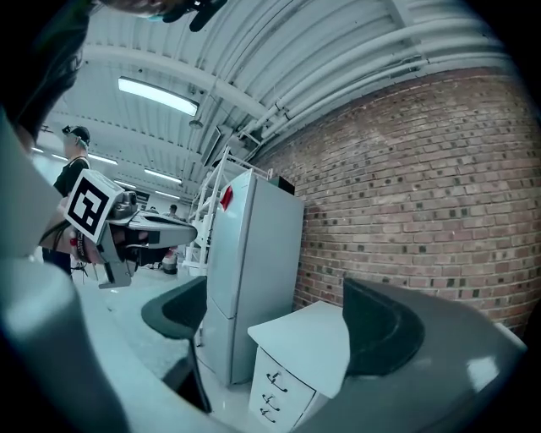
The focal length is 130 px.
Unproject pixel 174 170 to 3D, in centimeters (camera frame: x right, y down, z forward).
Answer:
(-310.9, -156.6, 352.6)

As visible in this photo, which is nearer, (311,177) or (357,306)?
(357,306)

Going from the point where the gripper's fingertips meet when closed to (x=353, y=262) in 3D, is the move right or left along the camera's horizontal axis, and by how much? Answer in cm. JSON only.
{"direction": "right", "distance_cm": 55.4}

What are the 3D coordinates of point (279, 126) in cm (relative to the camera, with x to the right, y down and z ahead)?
(12.5, -111.5, 136.8)

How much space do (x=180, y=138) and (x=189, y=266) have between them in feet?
8.436

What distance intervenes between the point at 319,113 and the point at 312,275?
1.666 meters

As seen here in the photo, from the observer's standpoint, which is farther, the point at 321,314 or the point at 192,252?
the point at 192,252

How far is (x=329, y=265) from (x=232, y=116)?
2344 mm

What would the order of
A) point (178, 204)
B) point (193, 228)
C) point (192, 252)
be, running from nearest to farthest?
point (193, 228)
point (192, 252)
point (178, 204)

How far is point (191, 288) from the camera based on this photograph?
2.48 inches

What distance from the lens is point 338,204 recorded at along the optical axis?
0.890m

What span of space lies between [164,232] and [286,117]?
63.95 inches

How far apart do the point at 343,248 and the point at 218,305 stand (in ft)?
2.952

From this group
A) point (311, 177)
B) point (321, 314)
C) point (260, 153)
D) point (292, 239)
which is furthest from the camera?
point (260, 153)

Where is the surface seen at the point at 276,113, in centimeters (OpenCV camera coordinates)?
(9.2, -124.2, 128.2)

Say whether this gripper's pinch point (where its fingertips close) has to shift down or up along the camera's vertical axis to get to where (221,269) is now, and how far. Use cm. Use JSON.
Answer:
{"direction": "down", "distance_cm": 26.4}

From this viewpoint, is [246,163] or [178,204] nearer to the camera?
[246,163]

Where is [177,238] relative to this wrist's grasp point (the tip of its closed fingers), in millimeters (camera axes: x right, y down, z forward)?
(-130, -23, 62)

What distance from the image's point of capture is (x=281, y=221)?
0.874 m

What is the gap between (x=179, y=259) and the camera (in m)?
2.272

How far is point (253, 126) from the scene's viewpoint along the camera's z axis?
148.4 cm

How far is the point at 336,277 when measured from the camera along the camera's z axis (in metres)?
0.780

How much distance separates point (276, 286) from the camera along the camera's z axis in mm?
818

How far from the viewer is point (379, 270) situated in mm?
583

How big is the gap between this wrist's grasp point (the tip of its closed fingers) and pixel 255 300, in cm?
74.5

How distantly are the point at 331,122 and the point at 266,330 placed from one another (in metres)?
1.717

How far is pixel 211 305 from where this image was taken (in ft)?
2.529
